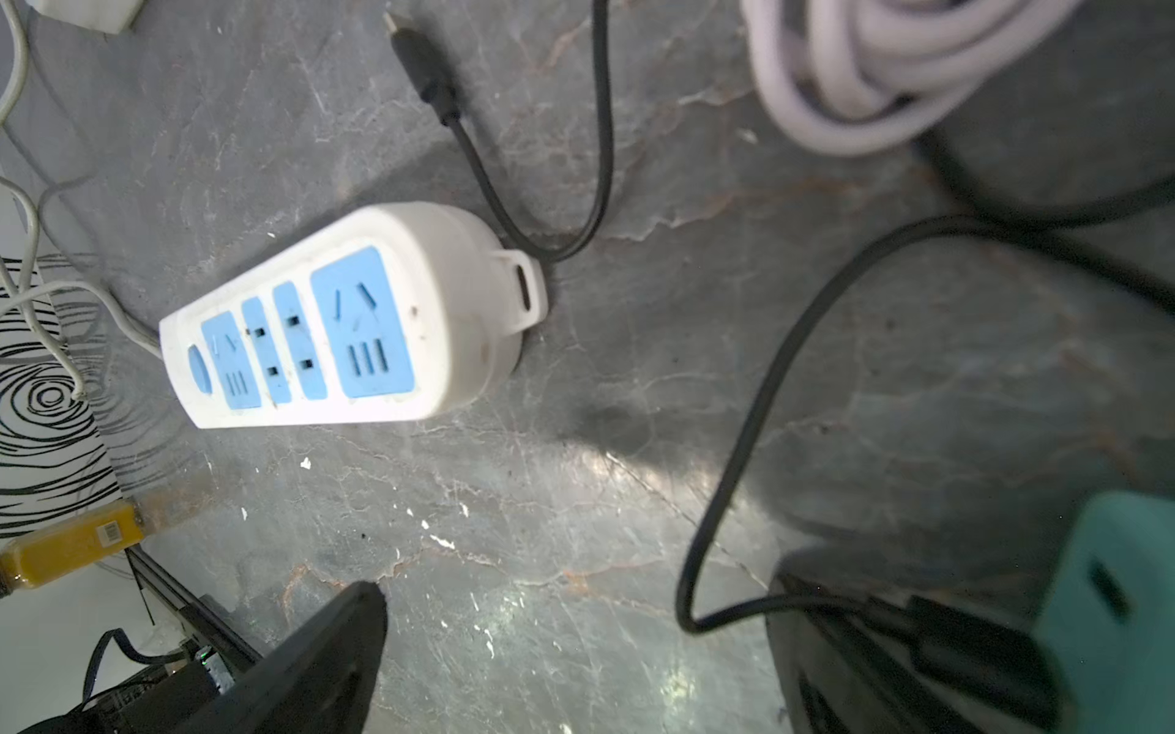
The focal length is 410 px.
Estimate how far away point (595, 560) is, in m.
0.12
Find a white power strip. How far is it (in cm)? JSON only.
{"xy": [377, 322], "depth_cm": 10.3}
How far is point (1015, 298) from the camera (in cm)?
6.5
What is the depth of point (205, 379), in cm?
17.2
